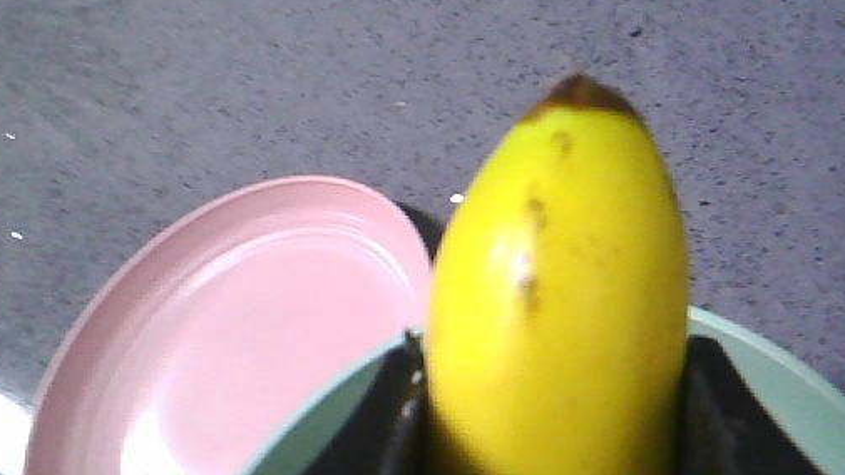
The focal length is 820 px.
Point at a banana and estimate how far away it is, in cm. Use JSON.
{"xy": [556, 333], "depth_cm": 9.1}
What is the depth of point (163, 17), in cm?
60.7
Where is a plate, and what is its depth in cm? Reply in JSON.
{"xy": [260, 300], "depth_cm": 39.4}
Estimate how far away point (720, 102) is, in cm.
37.6
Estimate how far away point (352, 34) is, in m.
0.511
